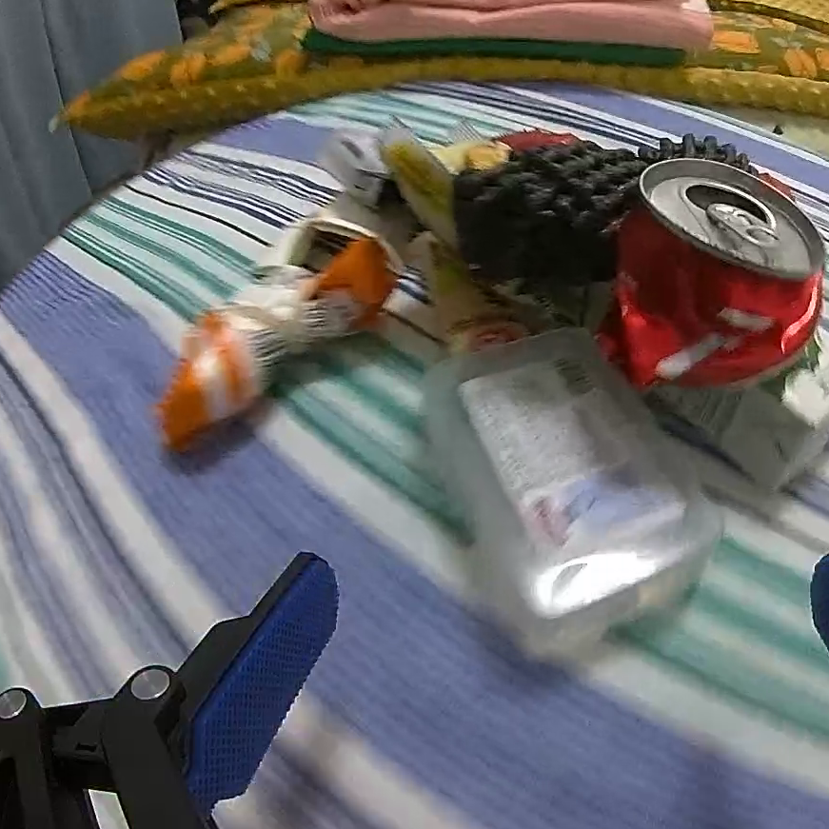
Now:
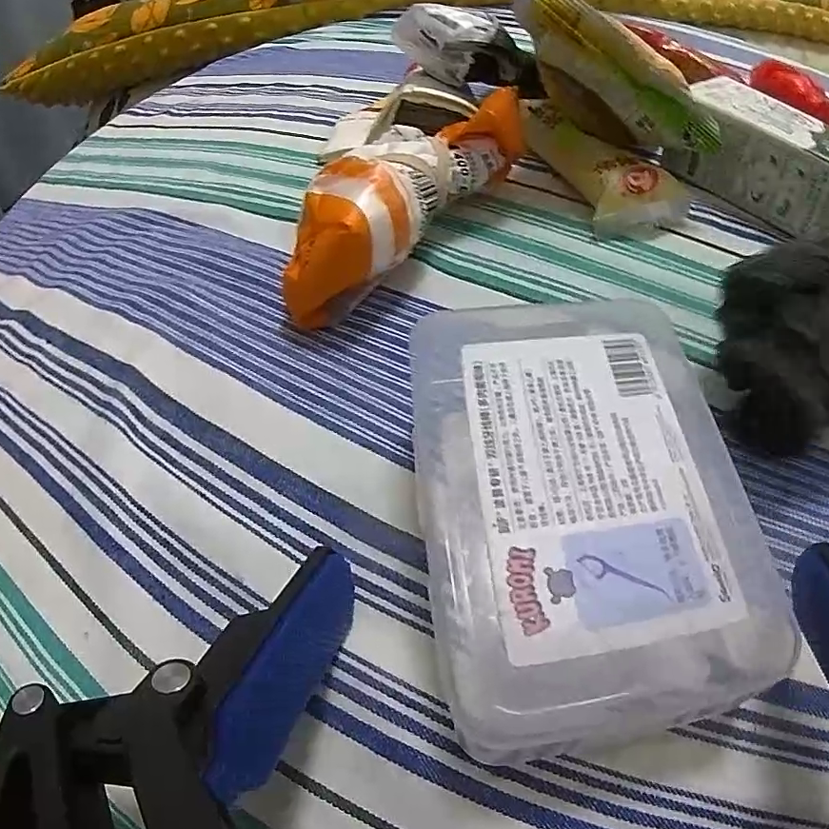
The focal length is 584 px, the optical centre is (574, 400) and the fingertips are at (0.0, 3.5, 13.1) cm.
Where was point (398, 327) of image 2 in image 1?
[238, 461]
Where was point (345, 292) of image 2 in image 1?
[199, 430]
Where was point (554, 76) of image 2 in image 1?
[421, 220]
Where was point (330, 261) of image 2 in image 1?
[182, 405]
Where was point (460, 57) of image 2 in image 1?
[368, 186]
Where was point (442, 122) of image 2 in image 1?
[323, 263]
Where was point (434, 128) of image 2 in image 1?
[316, 270]
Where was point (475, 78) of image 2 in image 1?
[385, 204]
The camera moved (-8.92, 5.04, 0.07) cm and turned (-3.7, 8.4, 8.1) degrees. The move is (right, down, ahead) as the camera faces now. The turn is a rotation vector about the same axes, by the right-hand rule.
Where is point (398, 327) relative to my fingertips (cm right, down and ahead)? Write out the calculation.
Same point in image 1: (238, 461)
Lens distortion: too large to triangulate
Depth by eye ≈ 16.2 cm
Right of the camera ≈ -5.1 cm
Down from the camera ≈ -2.1 cm
Offset = (right, down, depth) − fingertips = (-5.1, -2.1, 16.2) − (0.0, 3.5, 13.1) = (-5.1, -5.6, 3.1) cm
Between the fingers? no
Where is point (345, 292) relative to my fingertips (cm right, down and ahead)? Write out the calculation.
Same point in image 1: (199, 430)
Lens distortion: too large to triangulate
Depth by eye ≈ 15.1 cm
Right of the camera ≈ -6.3 cm
Down from the camera ≈ -3.0 cm
Offset = (right, down, depth) − fingertips = (-6.3, -3.0, 15.1) − (0.0, 3.5, 13.1) = (-6.3, -6.5, 2.0) cm
Between the fingers? no
